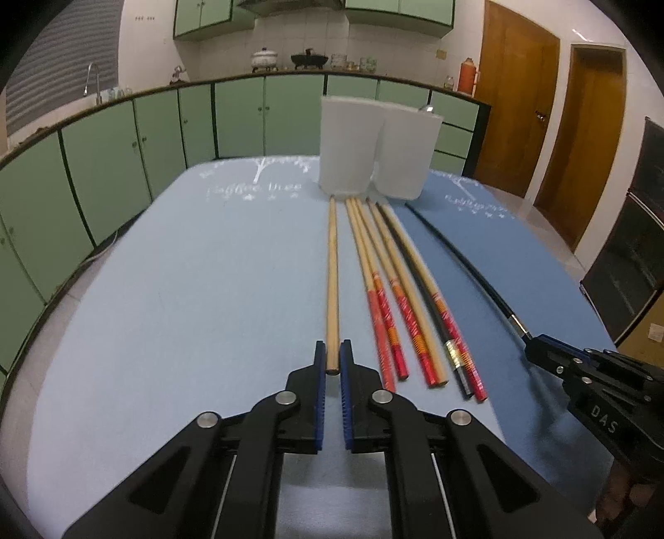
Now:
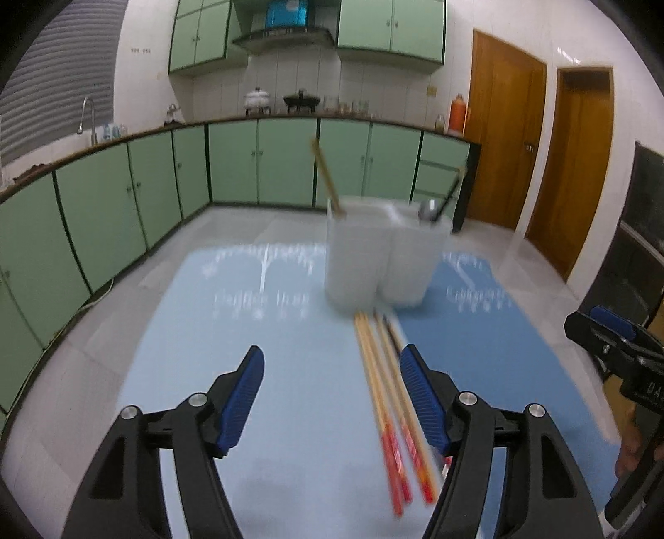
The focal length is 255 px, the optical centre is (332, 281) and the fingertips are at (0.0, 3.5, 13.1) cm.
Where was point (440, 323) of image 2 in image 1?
[437, 214]
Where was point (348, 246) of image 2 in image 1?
[339, 124]
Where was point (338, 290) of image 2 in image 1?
[330, 179]
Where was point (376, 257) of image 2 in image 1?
[367, 138]
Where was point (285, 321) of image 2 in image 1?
[275, 200]
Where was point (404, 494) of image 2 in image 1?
[397, 365]
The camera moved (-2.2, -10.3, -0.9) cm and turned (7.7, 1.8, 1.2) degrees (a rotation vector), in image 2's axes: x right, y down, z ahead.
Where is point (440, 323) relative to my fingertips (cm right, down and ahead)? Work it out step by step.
Same point in image 1: (437, 214)
Lens distortion: too large to triangulate
Estimated depth: about 31.9 cm
Right of the camera: about 14.7 cm
Down from the camera: about 5.6 cm
From the fingertips = (right, down, depth) - fingertips = (14.7, 5.6, 31.9) - (0.0, 3.5, 13.1) = (14.7, 2.1, 18.8) cm
Would the fingertips close on that exact spot? no
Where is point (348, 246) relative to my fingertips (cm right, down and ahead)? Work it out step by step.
Same point in image 1: (339, 124)
Lens distortion: too large to triangulate
Estimated depth: about 27.8 cm
Right of the camera = (x - centre x) * depth / focal length = (348 - 332) * 27.8 / 255 = 1.7 cm
Down from the camera = (y - centre y) * depth / focal length = (246 - 281) * 27.8 / 255 = -3.8 cm
From the fingertips = (right, down, depth) - fingertips = (1.7, -3.8, 27.8) - (0.0, 3.5, 13.1) = (1.7, -7.3, 14.7) cm
Would the fingertips close on that exact spot? no
